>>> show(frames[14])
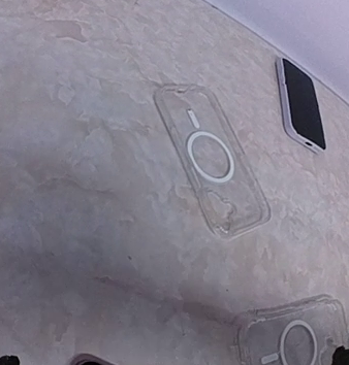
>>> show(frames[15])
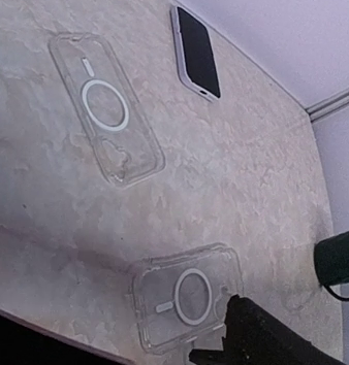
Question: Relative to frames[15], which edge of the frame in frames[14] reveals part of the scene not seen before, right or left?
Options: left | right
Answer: left

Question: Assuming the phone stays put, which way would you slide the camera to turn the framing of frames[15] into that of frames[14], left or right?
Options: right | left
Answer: left

